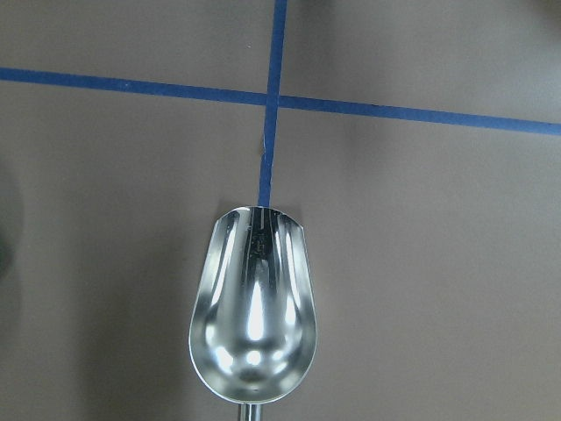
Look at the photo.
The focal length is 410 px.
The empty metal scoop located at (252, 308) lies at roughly 0.316 m from the camera.
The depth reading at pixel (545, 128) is 0.361 m.
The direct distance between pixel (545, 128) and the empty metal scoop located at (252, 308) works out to 0.301 m.
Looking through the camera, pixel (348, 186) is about 0.349 m away.
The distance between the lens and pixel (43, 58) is 0.323 m.
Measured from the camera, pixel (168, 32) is 0.330 m away.
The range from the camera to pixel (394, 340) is 0.358 m.
